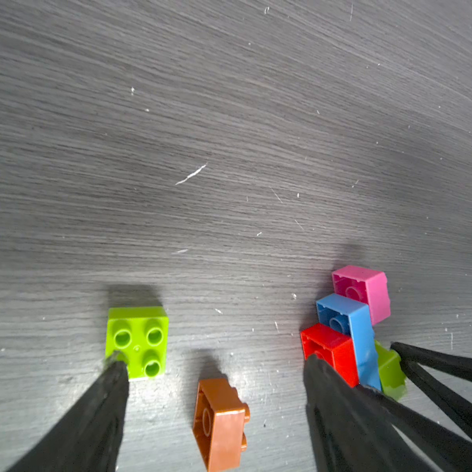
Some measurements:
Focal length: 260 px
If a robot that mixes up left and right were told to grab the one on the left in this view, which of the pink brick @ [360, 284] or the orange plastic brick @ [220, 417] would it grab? the pink brick
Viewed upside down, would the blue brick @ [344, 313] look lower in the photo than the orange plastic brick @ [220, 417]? yes
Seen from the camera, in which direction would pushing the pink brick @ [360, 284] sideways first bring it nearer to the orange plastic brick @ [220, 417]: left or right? left
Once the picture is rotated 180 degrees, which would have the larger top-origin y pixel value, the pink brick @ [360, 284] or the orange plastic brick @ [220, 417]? the pink brick
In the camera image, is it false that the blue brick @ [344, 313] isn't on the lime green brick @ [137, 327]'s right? yes
